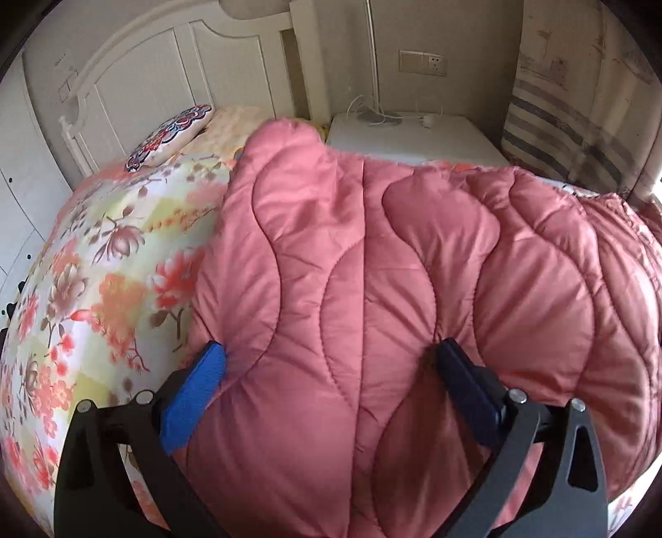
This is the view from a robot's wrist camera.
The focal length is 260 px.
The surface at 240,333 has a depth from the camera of 113 mm.
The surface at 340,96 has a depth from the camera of 779 mm.
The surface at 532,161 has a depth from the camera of 533 mm.
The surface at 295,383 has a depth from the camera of 98 mm.
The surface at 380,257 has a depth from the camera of 130 mm.
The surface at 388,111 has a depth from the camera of 790 mm.
